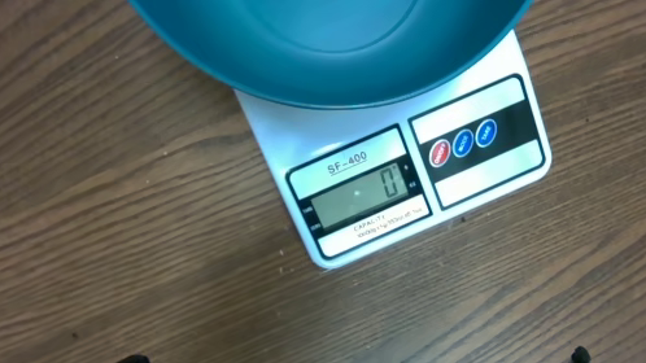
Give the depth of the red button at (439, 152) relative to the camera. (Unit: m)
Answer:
0.235
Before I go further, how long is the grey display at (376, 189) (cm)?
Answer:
5.1
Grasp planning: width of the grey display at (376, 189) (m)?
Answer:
0.018
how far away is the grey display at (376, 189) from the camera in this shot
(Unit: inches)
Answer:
9.2
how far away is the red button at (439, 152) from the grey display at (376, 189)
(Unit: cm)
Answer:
4.0
